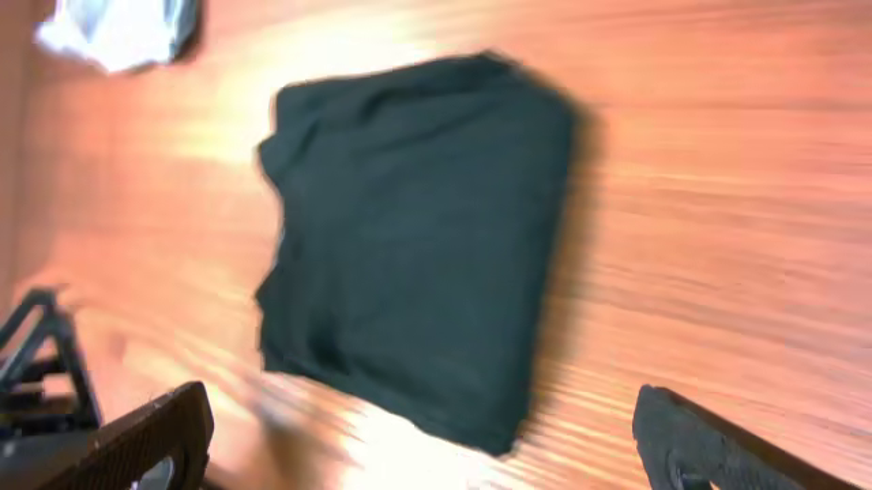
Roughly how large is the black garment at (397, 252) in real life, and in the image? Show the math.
Real size ≈ 26.5 cm
Opposite edges: (373, 402), (429, 63)
Size in pixels = √((429 − 373)² + (402 − 63)²) = 344 px
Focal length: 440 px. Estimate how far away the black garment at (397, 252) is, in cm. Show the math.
Depth = focal length × real size ÷ size in pixels = 440 × 26.5 ÷ 344 = 33.9 cm
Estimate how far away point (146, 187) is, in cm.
54.2
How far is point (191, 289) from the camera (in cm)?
50.0
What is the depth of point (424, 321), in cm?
33.0
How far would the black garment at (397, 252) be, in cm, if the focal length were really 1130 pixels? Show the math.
Depth = focal length × real size ÷ size in pixels = 1130 × 26.5 ÷ 344 = 87.0 cm
